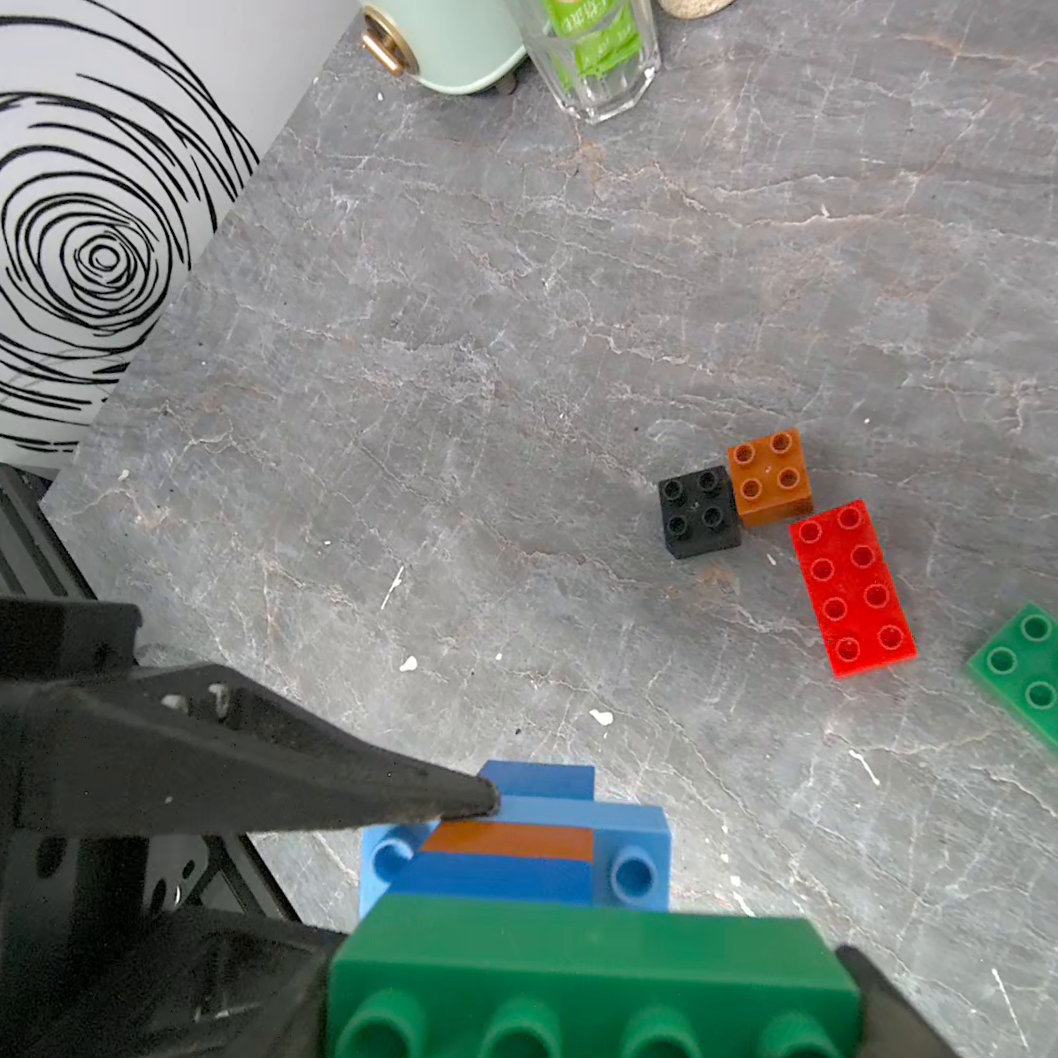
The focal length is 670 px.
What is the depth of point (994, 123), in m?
0.31
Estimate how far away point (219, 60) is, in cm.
52.0
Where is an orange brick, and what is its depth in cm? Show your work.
Location: (767, 463)
Endpoints: (761, 438), (778, 520)
Size in the image = √((778 − 761)² + (520 − 438)²) = 84 px
True size ≈ 3.5 cm
Depth = focal length × true size ÷ size in the image = 670 × 3.5 ÷ 84 = 27.9 cm
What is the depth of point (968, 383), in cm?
29.1
